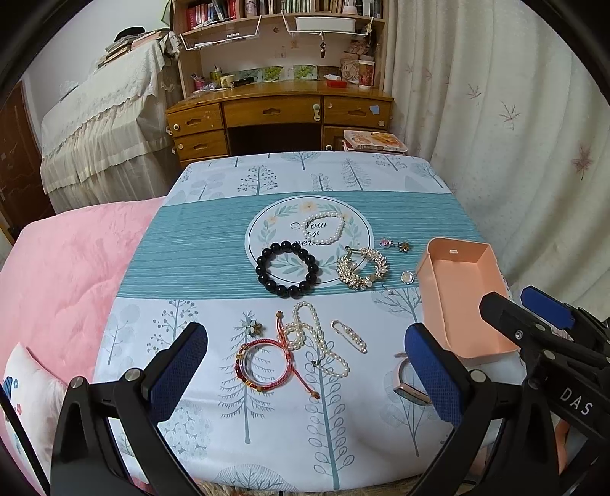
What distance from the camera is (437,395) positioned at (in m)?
0.070

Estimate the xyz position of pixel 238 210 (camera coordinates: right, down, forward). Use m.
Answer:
(-0.120, -0.088, 0.416)

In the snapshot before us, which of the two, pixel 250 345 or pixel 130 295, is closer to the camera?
pixel 250 345

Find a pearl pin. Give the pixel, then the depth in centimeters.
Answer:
(349,336), 26.4 centimeters

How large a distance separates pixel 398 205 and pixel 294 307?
288 millimetres

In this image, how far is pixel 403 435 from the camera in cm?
18.2

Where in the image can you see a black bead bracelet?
(288,268)

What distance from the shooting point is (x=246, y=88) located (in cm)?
106.3

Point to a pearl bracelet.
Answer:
[323, 227]

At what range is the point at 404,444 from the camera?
0.175m

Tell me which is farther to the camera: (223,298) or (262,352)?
(223,298)

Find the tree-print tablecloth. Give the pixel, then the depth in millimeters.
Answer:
(214,179), 496 millimeters

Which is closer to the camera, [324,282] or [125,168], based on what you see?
[324,282]

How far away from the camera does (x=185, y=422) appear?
0.633 ft

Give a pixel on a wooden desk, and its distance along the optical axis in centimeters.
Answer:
(282, 114), 98.6 centimeters

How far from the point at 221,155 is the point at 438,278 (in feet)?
4.033

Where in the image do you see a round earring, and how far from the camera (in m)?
(408,277), 0.310 m

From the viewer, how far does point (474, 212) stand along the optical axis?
1.595ft

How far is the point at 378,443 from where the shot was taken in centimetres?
18.1

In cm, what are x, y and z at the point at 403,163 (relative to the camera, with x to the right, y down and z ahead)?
(25.9, -25.0, 53.8)

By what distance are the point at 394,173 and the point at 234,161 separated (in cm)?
39.7

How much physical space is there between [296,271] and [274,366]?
135mm

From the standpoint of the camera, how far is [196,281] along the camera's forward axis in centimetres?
31.8
